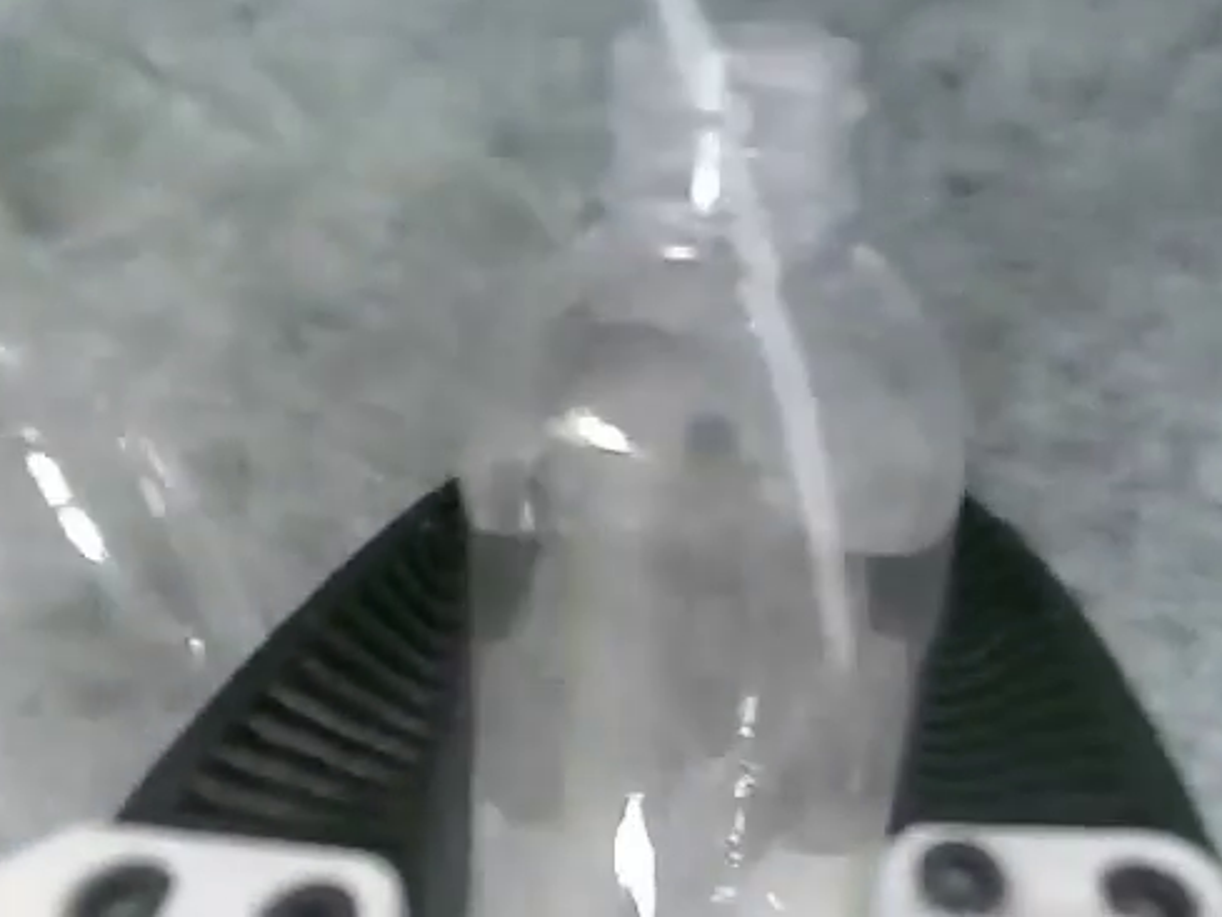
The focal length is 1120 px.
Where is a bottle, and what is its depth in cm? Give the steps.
Pixel: (615, 623)
Endpoints: (466, 472), (963, 472)
Span in the image = 963 - 466 = 497 px
Real span ~ 5.2 cm
Distance = focal length * real span / span in the image = 1120 * 5.2 / 497 = 11.7 cm
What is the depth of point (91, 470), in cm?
11.9
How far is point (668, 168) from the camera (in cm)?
10.5
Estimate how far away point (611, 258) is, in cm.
11.0
